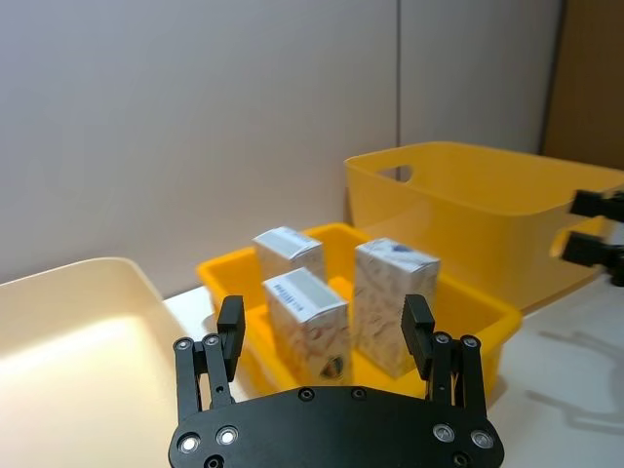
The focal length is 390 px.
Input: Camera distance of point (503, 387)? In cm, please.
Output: Maybe 31.1 cm.
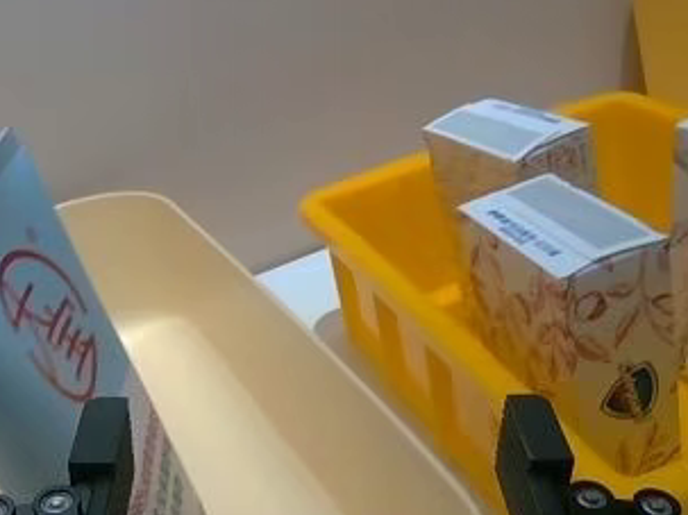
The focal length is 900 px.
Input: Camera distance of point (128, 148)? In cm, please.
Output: Maybe 46.0 cm.
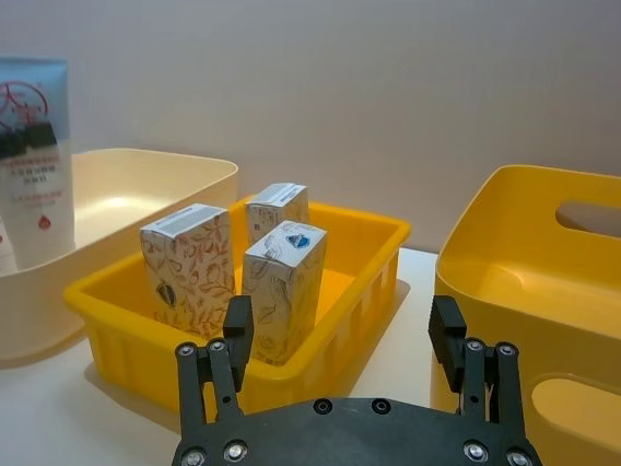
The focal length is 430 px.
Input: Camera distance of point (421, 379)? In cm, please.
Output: Maybe 32.4 cm.
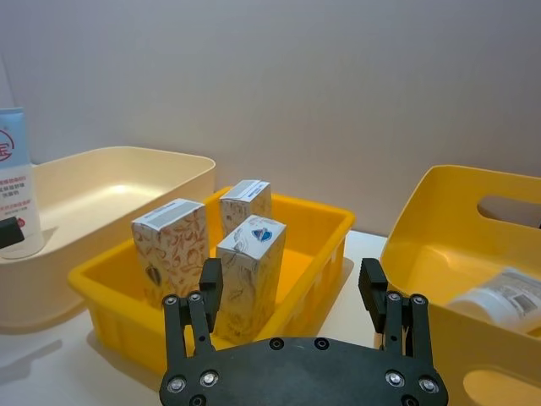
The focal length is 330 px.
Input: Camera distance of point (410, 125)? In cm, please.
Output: Maybe 41.7 cm.
